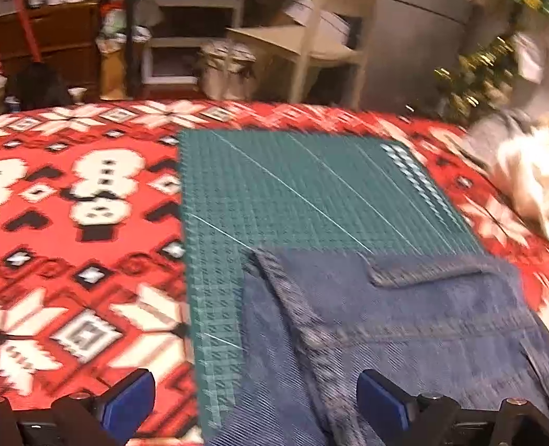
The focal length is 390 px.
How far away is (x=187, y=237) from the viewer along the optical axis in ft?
1.01

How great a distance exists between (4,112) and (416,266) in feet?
6.15

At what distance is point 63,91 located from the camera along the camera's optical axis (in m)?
1.24

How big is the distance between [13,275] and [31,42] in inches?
58.67

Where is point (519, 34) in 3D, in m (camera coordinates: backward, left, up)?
(-1.194, -0.966, 0.793)

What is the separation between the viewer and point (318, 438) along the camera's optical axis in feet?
0.59

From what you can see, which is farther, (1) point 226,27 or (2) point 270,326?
(1) point 226,27

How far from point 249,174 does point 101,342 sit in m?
0.23

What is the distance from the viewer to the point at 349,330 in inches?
8.84

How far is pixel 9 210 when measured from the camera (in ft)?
0.99

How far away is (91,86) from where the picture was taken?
5.053ft

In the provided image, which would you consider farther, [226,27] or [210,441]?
[226,27]

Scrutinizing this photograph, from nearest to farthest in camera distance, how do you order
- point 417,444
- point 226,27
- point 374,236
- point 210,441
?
point 417,444, point 210,441, point 374,236, point 226,27

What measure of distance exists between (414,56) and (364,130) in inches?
52.90

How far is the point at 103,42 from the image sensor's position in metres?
1.43

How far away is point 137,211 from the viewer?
1.071 feet

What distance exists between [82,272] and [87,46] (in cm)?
155.5

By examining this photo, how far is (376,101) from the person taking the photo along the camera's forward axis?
1728 millimetres

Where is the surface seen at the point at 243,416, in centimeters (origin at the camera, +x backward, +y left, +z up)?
(-17.9, 1.5, -9.7)

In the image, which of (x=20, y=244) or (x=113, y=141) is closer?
(x=20, y=244)

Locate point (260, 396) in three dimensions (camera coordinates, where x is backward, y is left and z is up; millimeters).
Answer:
(-193, 7, -92)

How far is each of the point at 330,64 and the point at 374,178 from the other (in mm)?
841

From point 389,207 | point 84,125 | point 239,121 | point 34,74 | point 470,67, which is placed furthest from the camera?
point 470,67
